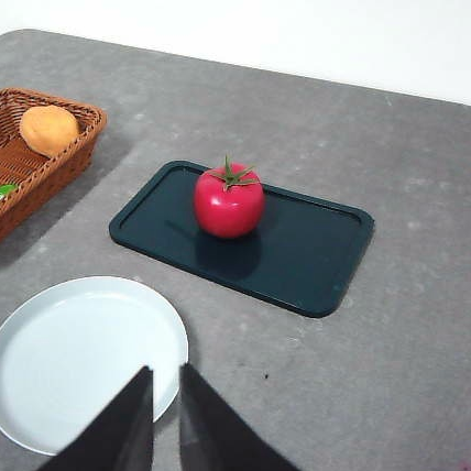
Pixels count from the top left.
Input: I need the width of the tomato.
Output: 0.073 m
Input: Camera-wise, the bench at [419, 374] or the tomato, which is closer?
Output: the bench
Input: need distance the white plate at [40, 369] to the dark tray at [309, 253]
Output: 0.296 m
